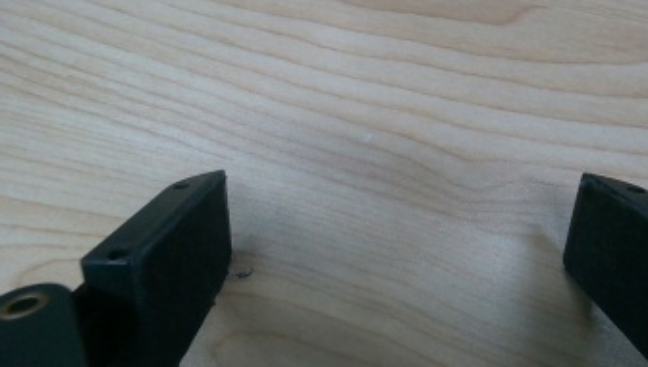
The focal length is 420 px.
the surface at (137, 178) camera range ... 4.6 inches.
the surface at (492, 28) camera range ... 5.2 inches.
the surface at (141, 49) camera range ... 5.5 inches.
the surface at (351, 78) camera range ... 5.0 inches.
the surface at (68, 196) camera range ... 4.6 inches.
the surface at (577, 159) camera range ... 4.3 inches.
